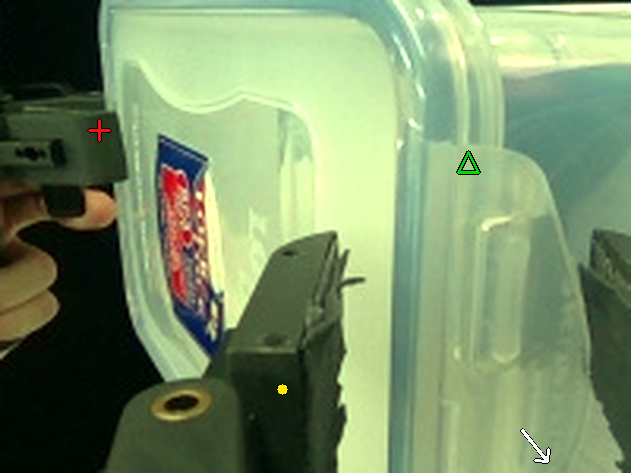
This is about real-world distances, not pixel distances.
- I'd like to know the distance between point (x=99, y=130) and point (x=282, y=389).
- 180 mm
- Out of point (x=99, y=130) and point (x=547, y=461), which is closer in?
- point (x=547, y=461)
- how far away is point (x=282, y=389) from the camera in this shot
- 71 mm
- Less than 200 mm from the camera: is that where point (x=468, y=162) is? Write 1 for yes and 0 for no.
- 1
